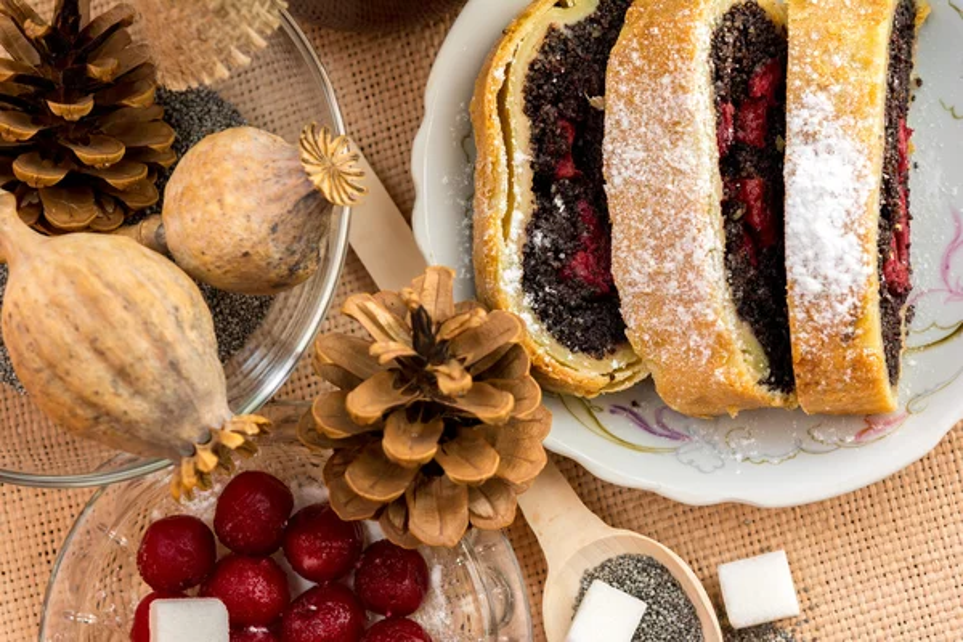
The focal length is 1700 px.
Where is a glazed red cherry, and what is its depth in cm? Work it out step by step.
Position in the image: (249, 589)
Endpoints: (211, 576), (286, 604)
Apparent size = sqrt((286 - 211)**2 + (604 - 576)**2) = 80 px
True size ~ 1.7 cm
Depth = focal length * true size / apparent size = 1700 * 1.7 / 80 = 36.1 cm
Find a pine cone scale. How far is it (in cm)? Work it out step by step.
Position in the image: (377, 475)
Endpoints: (349, 466), (408, 485)
Apparent size = sqrt((408 - 349)**2 + (485 - 466)**2) = 62 px
True size ~ 1.2 cm
Depth = focal length * true size / apparent size = 1700 * 1.2 / 62 = 32.9 cm
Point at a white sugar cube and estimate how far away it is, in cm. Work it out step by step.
Position in the image: (758, 589)
Endpoints: (723, 599), (792, 581)
Apparent size = sqrt((792 - 723)**2 + (599 - 581)**2) = 71 px
True size ~ 1.7 cm
Depth = focal length * true size / apparent size = 1700 * 1.7 / 71 = 40.7 cm
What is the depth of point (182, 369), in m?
0.314
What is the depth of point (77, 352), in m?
0.310
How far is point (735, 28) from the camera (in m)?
0.368
